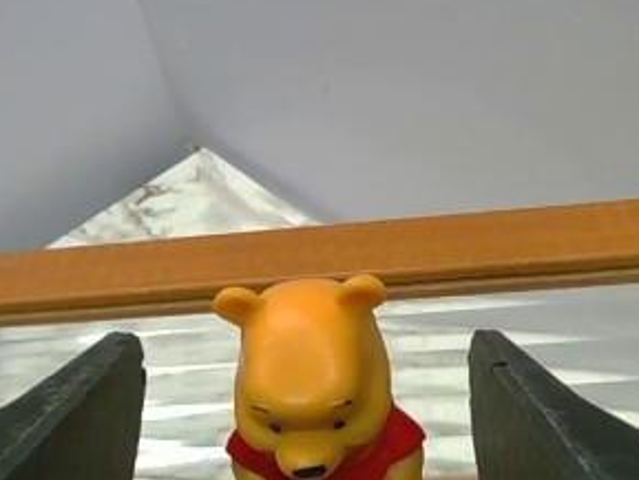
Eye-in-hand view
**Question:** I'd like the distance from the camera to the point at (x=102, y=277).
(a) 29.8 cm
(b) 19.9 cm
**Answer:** b

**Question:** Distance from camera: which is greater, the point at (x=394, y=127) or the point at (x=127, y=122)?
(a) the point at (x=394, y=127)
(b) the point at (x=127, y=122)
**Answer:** b

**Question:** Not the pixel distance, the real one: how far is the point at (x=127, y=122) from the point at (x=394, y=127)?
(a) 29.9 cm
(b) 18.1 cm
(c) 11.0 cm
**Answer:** a

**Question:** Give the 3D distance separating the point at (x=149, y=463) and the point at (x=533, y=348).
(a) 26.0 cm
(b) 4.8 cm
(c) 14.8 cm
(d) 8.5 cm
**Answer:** d

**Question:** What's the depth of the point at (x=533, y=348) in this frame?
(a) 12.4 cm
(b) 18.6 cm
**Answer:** b

